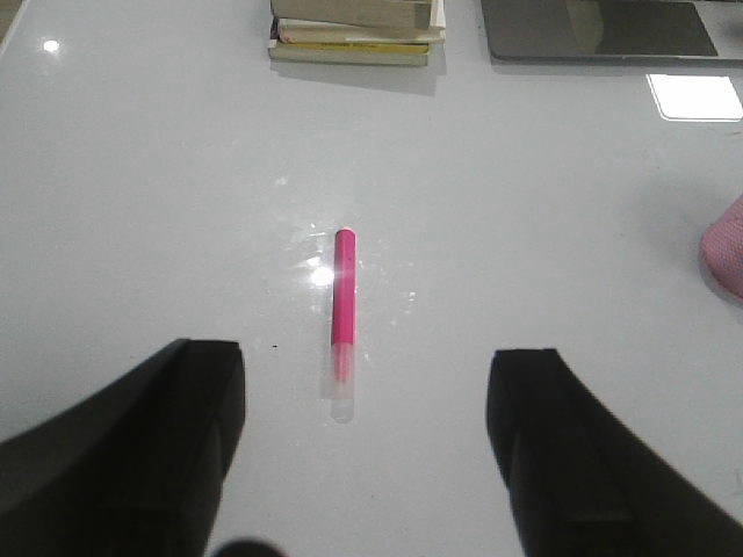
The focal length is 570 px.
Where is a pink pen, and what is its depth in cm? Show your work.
Pixel: (344, 281)
Opposite edges: (343, 229), (343, 421)
Apparent size = 421 - 229 = 192 px
Physical size: about 14.3 cm
Depth = focal length * physical size / apparent size = 570 * 14.3 / 192 = 42.5 cm
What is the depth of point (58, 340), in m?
0.394
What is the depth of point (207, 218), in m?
0.452
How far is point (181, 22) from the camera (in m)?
0.579
